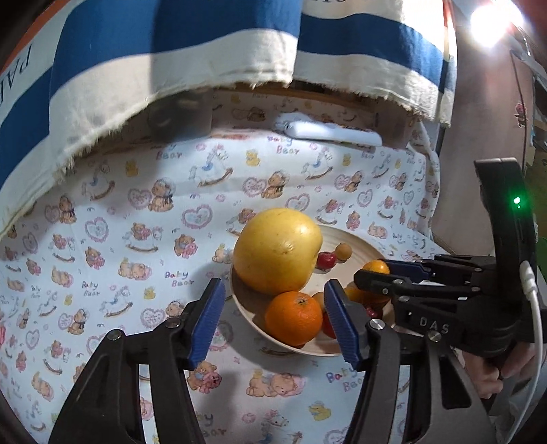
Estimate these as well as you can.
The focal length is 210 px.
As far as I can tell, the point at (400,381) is 13.1 centimeters from the camera.
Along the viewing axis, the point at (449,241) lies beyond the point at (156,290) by 12.1 centimeters.
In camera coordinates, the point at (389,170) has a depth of 31.5 centimeters.
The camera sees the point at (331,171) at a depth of 26.7 centimeters.
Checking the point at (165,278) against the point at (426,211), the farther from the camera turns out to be the point at (426,211).
